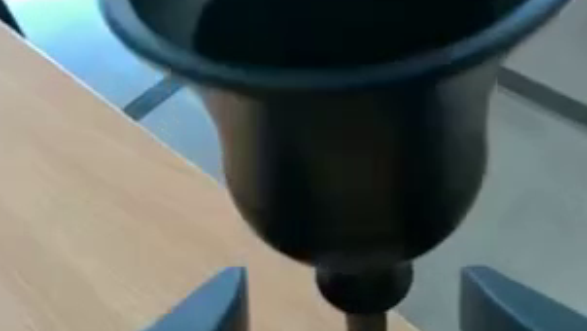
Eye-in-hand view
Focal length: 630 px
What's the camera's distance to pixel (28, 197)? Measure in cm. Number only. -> 25.4
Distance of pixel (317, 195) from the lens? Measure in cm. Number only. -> 7.1
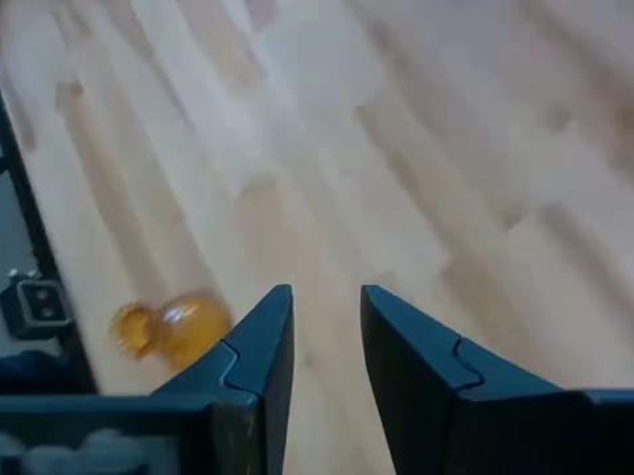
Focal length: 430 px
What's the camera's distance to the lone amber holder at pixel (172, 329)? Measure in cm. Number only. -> 31.9
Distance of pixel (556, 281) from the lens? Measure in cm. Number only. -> 31.5
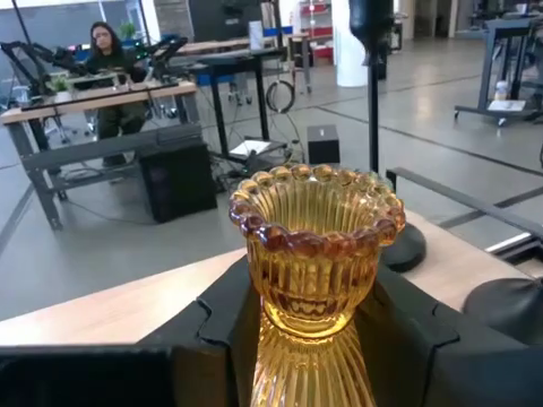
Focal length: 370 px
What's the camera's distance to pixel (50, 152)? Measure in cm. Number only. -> 252.2
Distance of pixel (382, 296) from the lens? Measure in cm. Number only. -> 7.9
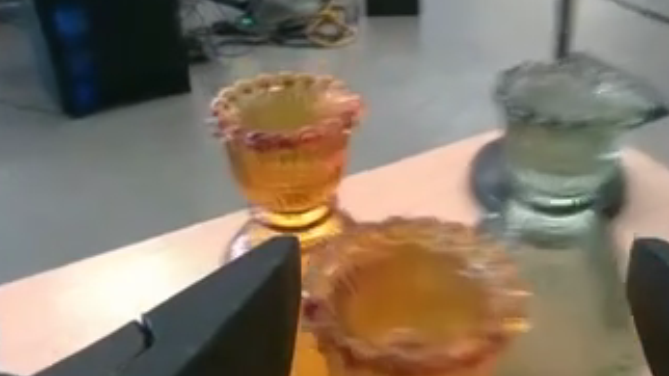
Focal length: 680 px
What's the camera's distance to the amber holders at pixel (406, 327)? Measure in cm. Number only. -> 12.4
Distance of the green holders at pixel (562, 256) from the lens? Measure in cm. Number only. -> 18.5
